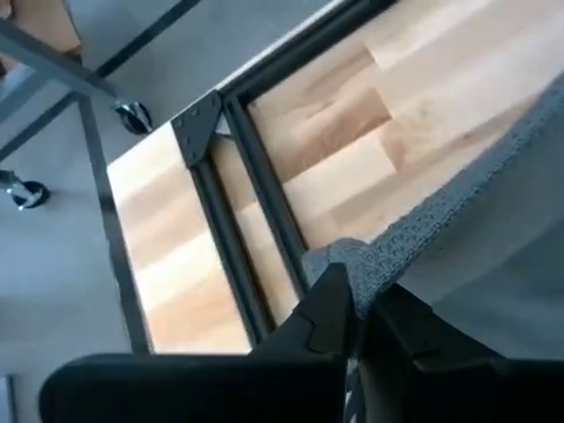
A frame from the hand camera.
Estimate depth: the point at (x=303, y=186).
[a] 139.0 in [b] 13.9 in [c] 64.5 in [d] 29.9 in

b

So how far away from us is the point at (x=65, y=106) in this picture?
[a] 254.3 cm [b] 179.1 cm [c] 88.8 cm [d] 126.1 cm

b

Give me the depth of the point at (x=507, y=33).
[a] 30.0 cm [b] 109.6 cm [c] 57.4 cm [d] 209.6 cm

a

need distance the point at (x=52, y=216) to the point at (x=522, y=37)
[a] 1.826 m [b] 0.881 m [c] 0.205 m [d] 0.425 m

a

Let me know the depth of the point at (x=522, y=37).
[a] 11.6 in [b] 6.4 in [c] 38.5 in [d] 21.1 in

a

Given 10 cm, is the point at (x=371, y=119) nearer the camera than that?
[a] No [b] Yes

a

